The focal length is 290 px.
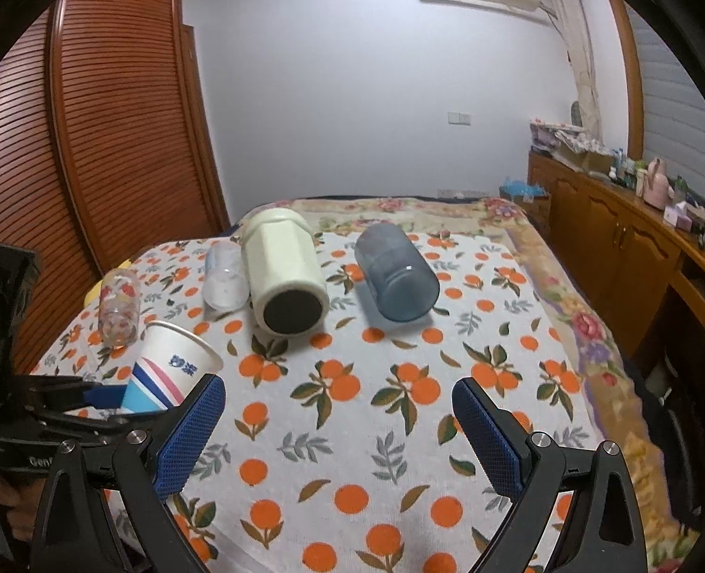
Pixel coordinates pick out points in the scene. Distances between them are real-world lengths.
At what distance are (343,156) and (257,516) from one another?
85.51 inches

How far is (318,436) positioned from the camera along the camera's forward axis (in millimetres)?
181

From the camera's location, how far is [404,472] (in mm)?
154

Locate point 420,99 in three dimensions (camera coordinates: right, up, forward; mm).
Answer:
(492, 1325, 1675)

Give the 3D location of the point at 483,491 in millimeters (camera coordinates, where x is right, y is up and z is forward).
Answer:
(86, -129, 134)

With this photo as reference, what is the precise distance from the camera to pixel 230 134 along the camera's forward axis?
1.929 m

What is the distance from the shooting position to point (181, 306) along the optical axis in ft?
1.047

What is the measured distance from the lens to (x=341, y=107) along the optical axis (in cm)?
177.3

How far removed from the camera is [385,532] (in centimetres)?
12.1

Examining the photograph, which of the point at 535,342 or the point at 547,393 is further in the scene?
the point at 535,342

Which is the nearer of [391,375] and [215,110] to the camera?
[391,375]

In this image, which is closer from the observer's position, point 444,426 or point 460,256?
point 444,426

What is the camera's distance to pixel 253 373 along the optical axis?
0.230m

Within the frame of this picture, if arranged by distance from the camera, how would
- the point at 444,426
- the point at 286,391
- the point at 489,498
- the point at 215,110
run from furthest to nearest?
the point at 215,110
the point at 286,391
the point at 444,426
the point at 489,498

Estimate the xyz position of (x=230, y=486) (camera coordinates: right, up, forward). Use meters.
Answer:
(-0.081, -0.134, 0.145)

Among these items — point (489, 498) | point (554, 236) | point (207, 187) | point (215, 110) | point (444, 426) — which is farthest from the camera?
point (215, 110)

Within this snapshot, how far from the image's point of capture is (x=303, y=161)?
203.8 centimetres

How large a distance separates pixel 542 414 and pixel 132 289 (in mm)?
460

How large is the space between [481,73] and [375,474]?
7.560ft

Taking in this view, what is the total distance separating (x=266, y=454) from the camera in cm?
16.8

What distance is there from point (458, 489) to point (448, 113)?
2.174 metres

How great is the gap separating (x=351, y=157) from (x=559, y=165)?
1.485m

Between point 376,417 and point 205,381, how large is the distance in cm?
13.5
